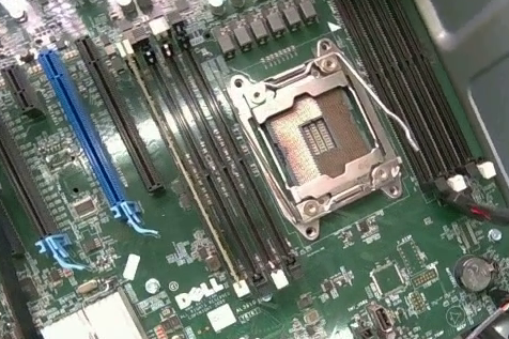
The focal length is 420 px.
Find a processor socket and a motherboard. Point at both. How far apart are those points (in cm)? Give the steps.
Processor socket: pixel (322, 149), depth ≈ 24.4 cm
Motherboard: pixel (198, 160), depth ≈ 23.2 cm
Offset in the image plane ≈ 7.0 cm
Depth offset = 24.4 - 23.2 = 1.2 cm
Distance = √(offset in the image plane² + depth offset²) = √(7.0² + 1.2²) = 7.1 cm
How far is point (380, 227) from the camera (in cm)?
24.9
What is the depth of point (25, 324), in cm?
21.7
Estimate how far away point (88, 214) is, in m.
0.23
